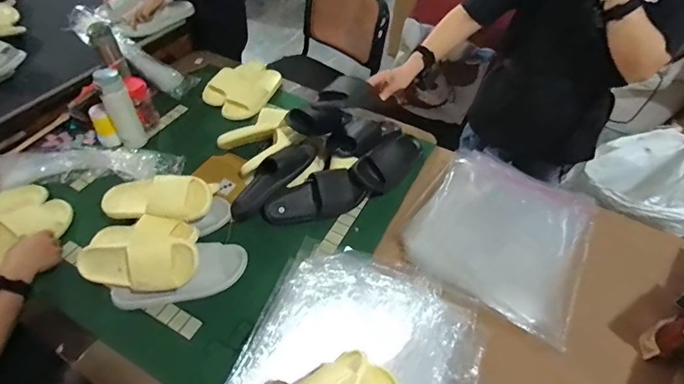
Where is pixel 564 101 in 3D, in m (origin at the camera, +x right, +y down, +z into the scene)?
(0.547, -0.223, 0.966)

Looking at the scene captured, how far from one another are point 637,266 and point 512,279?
1.031 ft

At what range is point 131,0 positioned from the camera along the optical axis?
1301mm

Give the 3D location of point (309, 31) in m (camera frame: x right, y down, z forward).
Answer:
(-0.140, -0.697, 1.695)

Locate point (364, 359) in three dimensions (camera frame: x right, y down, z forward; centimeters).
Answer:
(3.7, 27.7, 64.7)

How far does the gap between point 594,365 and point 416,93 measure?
1.038m

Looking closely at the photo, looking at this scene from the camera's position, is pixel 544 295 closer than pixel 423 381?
No

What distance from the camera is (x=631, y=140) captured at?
1127mm

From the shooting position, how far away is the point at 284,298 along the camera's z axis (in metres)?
0.763

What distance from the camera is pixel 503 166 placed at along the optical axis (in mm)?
1025

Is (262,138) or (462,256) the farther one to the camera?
(262,138)

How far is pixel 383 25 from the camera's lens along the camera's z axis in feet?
4.833

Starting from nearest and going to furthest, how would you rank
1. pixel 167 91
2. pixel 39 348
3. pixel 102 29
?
pixel 39 348, pixel 102 29, pixel 167 91

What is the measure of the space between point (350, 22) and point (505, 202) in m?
1.118

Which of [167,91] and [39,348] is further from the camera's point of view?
[167,91]

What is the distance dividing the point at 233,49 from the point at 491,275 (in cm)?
125.4

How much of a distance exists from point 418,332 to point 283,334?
253 millimetres

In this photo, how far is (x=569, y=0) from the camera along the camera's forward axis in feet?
2.926

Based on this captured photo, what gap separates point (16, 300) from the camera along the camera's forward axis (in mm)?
690

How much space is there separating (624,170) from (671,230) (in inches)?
11.90

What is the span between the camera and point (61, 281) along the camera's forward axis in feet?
2.728

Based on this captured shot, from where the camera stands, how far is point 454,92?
58.02 inches

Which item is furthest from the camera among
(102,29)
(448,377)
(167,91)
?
(167,91)
